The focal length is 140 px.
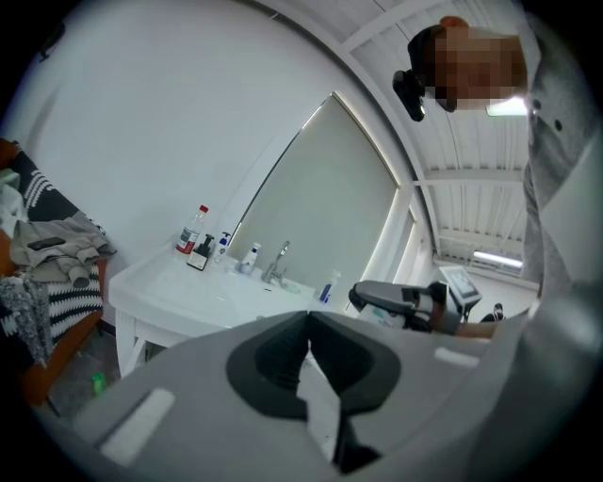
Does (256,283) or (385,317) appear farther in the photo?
(256,283)

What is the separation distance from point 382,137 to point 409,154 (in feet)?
1.444

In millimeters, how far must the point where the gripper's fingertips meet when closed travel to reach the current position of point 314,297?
867

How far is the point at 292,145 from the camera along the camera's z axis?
918 millimetres

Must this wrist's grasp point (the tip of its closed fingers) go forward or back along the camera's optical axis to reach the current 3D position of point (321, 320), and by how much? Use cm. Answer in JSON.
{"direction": "back", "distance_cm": 2.1}

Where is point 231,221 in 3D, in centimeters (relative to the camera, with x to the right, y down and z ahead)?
(-35.7, -9.6, 65.8)

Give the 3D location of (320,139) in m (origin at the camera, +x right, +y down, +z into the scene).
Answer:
(0.143, -0.833, 1.020)

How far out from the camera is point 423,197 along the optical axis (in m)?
2.006

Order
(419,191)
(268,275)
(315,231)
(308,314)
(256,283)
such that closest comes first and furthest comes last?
(308,314)
(256,283)
(268,275)
(315,231)
(419,191)

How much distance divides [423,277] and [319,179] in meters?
3.499

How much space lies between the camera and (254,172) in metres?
0.674

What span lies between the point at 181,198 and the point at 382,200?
6.251ft

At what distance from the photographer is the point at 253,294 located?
1.762ft

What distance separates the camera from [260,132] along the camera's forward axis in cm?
64.1

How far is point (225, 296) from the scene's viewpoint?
406 millimetres

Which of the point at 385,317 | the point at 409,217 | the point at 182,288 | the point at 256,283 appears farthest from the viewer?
the point at 409,217

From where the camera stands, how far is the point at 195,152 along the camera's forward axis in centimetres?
50.5

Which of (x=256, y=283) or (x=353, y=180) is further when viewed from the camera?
(x=353, y=180)

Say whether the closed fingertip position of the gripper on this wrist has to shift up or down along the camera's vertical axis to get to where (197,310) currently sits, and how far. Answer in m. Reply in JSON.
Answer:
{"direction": "down", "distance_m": 0.102}

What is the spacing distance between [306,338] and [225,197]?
70.9cm

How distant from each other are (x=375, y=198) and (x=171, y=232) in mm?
1796

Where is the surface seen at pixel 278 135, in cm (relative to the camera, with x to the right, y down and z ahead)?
(-14.2, -60.5, 69.5)

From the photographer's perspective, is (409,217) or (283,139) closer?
(283,139)

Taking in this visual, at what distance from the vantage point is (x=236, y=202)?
0.655 m

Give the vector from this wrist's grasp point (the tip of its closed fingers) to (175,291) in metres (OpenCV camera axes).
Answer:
(-0.320, 0.070, 0.158)

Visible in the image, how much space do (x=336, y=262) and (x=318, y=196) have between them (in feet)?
2.092

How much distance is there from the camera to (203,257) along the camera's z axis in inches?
18.38
